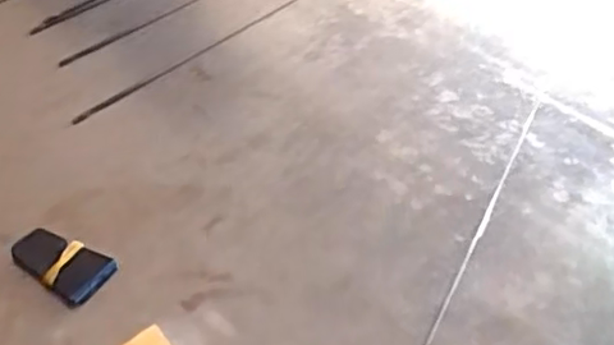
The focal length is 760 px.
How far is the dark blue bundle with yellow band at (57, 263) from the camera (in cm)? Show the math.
Opposite edges: (28, 233), (99, 289)
True span ~ 6.3 cm
Apparent span = sqrt((99 - 28)**2 + (289 - 233)**2) = 90 px
Distance from the camera = focal length * true span / apparent span = 760 * 6.3 / 90 = 53.2 cm
